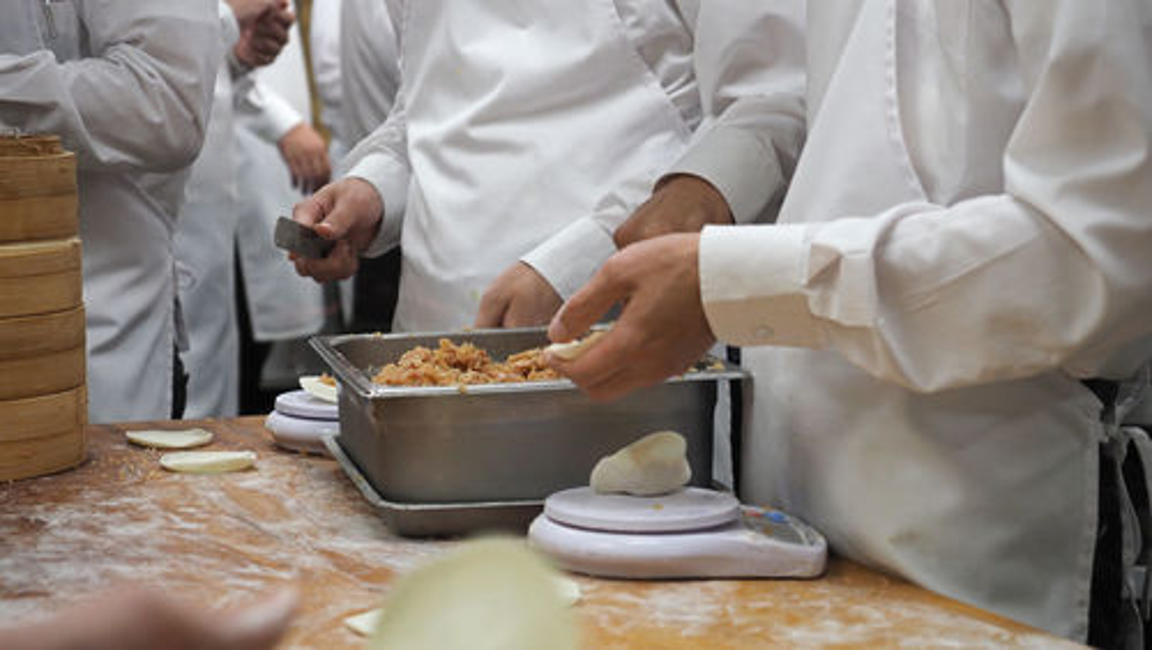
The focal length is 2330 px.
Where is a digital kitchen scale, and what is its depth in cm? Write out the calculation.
Position in the image: (673, 538)
Endpoints: (531, 526), (825, 547)
Span in pixels = sqrt((825 - 531)^2 + (547 - 526)^2) = 295 px
Real span ≈ 21.4 cm
Depth = focal length * real span / span in pixels = 2330 * 21.4 / 295 = 169.0 cm
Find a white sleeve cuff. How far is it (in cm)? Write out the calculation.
Position in the image: (759, 286)
Endpoints: (722, 227), (796, 346)
Span in pixels = sqrt((796 - 722)^2 + (346 - 227)^2) = 140 px
Real span ≈ 10.1 cm
Depth = focal length * real span / span in pixels = 2330 * 10.1 / 140 = 168.1 cm
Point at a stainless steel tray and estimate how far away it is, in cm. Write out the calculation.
Position in the image: (501, 425)
Endpoints: (344, 420), (708, 429)
Span in pixels = sqrt((708 - 344)^2 + (429 - 420)^2) = 364 px
Real span ≈ 28.4 cm
Depth = focal length * real span / span in pixels = 2330 * 28.4 / 364 = 181.8 cm
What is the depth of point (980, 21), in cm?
166.1
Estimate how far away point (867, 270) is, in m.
1.616
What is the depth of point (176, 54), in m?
2.641
